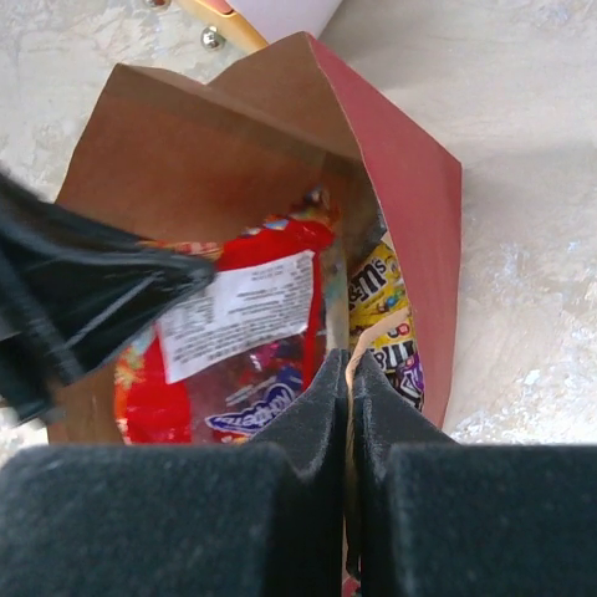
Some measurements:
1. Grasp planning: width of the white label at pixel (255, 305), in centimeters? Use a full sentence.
The width of the white label at pixel (255, 305) is 5.2 centimeters.
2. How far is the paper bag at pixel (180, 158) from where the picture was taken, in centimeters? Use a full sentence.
From the viewpoint of this photo, the paper bag at pixel (180, 158) is 30.2 centimeters away.
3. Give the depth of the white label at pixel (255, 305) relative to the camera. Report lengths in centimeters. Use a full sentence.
The range from the camera to the white label at pixel (255, 305) is 30.7 centimeters.
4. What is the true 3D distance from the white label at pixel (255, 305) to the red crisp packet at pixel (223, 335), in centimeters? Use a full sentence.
The distance from the white label at pixel (255, 305) to the red crisp packet at pixel (223, 335) is 2.9 centimeters.
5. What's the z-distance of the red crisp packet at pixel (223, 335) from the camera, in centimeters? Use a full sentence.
The red crisp packet at pixel (223, 335) sits 29.1 centimeters from the camera.
